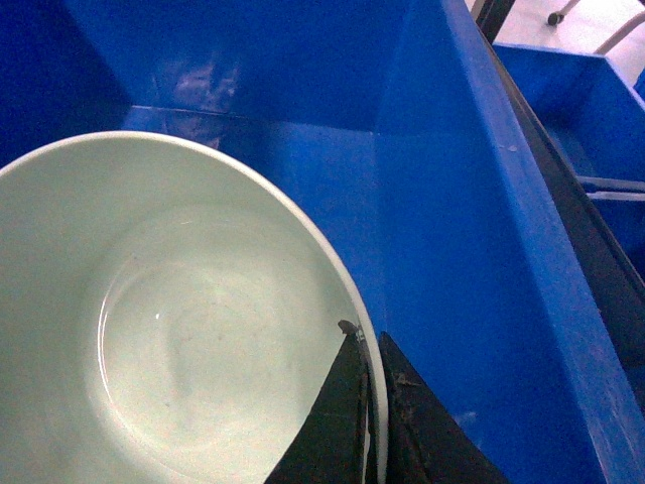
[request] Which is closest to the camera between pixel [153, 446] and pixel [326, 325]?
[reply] pixel [326, 325]
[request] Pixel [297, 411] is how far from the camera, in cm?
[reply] 11.8 cm
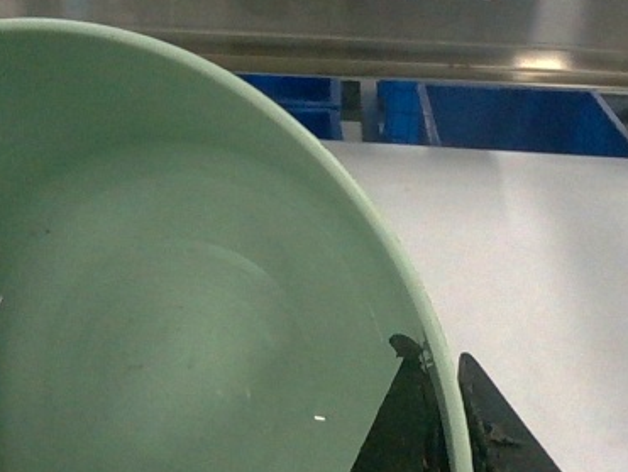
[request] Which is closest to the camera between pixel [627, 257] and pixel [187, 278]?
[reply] pixel [187, 278]
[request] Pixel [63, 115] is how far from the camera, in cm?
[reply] 10.8 cm
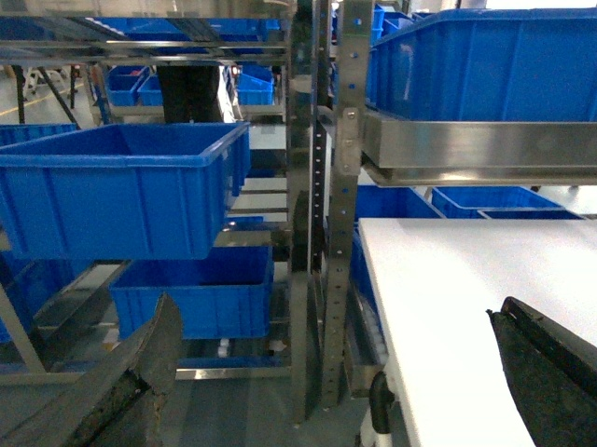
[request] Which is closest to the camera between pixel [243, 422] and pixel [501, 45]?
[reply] pixel [501, 45]
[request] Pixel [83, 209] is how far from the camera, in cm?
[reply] 56.5 cm
